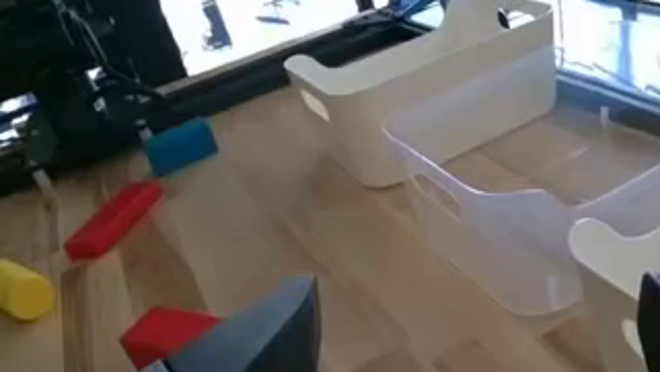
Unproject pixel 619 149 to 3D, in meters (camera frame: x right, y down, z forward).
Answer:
(0.203, -0.026, 0.442)

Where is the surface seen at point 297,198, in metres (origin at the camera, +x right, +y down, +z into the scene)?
(-0.023, 0.010, 0.523)

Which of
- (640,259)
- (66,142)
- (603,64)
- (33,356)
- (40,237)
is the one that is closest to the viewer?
(640,259)

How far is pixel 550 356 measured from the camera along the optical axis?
0.997 ft

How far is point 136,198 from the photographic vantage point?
0.579 m

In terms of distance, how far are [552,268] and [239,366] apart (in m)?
0.267

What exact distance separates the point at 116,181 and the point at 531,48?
0.404m

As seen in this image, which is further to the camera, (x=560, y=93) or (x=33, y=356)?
(x=560, y=93)

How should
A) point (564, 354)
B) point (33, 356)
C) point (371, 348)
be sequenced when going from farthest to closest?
point (33, 356), point (371, 348), point (564, 354)

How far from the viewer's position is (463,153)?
50.4 centimetres

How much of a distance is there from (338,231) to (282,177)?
0.381 ft

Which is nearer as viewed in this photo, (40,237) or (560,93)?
(560,93)

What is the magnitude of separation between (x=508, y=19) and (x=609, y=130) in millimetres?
182

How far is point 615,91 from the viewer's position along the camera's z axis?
0.483 metres

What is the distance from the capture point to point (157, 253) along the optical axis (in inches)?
20.20

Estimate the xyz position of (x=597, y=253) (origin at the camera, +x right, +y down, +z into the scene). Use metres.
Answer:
(0.107, 0.027, 0.253)

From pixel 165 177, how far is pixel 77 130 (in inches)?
5.34

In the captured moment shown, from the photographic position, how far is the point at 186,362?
7.7 centimetres

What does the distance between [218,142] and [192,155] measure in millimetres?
37

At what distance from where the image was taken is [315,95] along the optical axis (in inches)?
19.62

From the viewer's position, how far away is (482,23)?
0.591 metres

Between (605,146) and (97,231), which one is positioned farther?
(97,231)

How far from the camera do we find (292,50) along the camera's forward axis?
821mm
